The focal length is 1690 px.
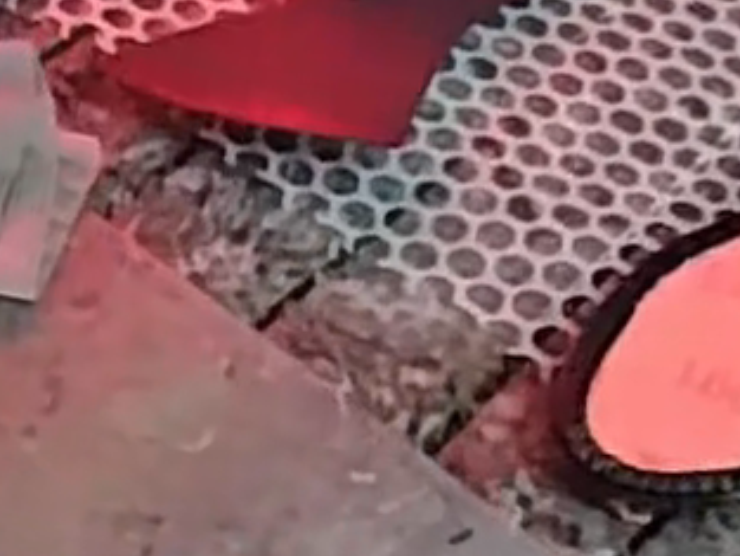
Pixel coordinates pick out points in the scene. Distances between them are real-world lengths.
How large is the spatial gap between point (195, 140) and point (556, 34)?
0.470 ft

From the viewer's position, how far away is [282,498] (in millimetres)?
457

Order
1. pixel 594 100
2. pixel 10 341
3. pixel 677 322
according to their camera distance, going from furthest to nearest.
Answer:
pixel 594 100 → pixel 677 322 → pixel 10 341

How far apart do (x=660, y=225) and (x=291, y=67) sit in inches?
5.44

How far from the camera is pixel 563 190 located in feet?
1.893

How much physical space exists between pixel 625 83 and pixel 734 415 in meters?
0.150

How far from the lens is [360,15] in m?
0.616

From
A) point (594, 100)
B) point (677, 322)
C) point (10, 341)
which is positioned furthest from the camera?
point (594, 100)

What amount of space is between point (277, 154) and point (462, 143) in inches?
2.51

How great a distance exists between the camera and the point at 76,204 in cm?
51.1

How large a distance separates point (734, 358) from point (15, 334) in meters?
0.217

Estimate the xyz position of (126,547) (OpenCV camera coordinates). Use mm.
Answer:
(-64, 71, 440)

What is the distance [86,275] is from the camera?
49.4 centimetres

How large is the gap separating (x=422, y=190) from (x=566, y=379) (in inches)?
3.44

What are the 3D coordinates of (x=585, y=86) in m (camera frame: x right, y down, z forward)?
(0.076, -0.067, 0.611)

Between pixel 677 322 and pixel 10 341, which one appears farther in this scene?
pixel 677 322

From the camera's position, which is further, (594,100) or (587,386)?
(594,100)

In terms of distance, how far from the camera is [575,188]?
57.9cm

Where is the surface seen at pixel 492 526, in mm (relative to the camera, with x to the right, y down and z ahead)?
(33, 68, 461)

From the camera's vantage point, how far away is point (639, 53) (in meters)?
0.623

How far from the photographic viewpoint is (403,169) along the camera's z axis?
0.575m

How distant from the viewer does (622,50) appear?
624 mm
